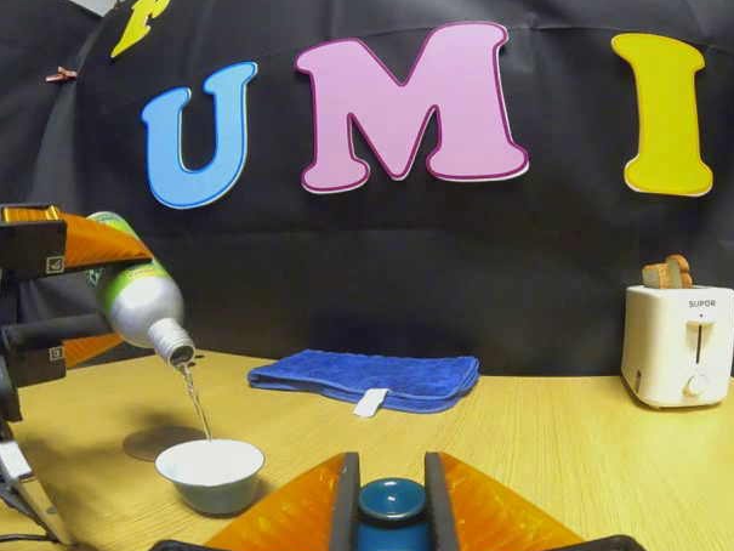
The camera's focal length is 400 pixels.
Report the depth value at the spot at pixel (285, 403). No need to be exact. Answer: The spot at pixel (285, 403) sits 52 centimetres from the camera.
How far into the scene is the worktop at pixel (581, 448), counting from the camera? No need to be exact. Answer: The camera is separated from the worktop at pixel (581, 448) by 30 centimetres.
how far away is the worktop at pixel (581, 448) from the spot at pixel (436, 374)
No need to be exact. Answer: The 3D distance between the spot at pixel (436, 374) and the worktop at pixel (581, 448) comes to 28 centimetres.
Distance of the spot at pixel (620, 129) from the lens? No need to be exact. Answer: The z-distance from the camera to the spot at pixel (620, 129) is 43 centimetres.
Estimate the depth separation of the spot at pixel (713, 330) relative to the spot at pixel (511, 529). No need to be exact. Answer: Seen from the camera, the spot at pixel (713, 330) lies further off than the spot at pixel (511, 529) by about 21 centimetres.
